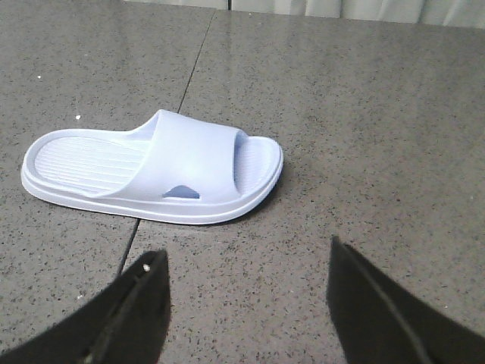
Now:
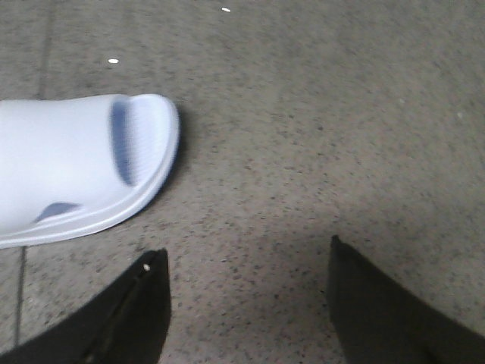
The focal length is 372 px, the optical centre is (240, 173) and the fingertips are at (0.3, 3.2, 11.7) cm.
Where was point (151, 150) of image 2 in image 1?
[258, 174]
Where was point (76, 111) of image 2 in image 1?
[213, 130]
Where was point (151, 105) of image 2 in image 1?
[262, 144]
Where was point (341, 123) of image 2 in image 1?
[417, 201]
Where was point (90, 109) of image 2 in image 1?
[222, 132]
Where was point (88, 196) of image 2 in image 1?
[208, 189]
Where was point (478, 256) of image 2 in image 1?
out of view
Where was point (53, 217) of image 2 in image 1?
[176, 197]
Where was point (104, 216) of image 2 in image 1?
[213, 211]
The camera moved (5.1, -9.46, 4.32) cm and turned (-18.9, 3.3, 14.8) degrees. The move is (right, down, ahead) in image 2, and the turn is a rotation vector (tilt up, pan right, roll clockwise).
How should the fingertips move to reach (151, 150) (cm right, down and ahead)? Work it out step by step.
Match in image 1: (258, 174)
Lens distortion: small
Without the rotation = (258, 174) rotated by (18.9, -3.3, -14.8) degrees = (220, 46)
Shift in y = 46 - 150 = -104 px
Pixels from centre = 46 - 173 = -127 px
Depth = (focal length * move down - pixels from centre * move ahead) / shift = (372 * (-9.46) - (-127) * 4.32) / (-104) = (-3519.12 - (-548.64)) / (-104) = -2970.48 / (-104) = 28.6 cm
Right of the camera = (x - centre x) * depth / focal length = (151 - 240) * 28.6 / 372 = -6.8 cm
Down from the camera = (y - centre y) * depth / focal length = (150 - 173) * 28.6 / 372 = -1.8 cm
Offset = (right, down, depth) - fingertips = (-6.8, -1.8, 28.6) - (0.3, 3.2, 11.7) = (-7.1, -5.0, 16.9) cm
Between the fingers? no
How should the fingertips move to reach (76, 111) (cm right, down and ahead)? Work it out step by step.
Match in image 1: (213, 130)
Lens distortion: small
Without the rotation = (213, 130) rotated by (18.9, -3.3, -14.8) degrees = (160, 9)
Shift in y = 9 - 111 = -102 px
Pixels from centre = 9 - 173 = -164 px
Depth = (focal length * move down - pixels from centre * move ahead) / shift = (372 * (-9.46) - (-164) * 4.32) / (-102) = (-3519.12 - (-708.48)) / (-102) = -2810.64 / (-102) = 27.6 cm
Right of the camera ≈ -11.9 cm
Down from the camera ≈ -4.5 cm
Offset = (right, down, depth) - fingertips = (-11.9, -4.5, 27.6) - (0.3, 3.2, 11.7) = (-12.2, -7.7, 15.9) cm
Between the fingers? no
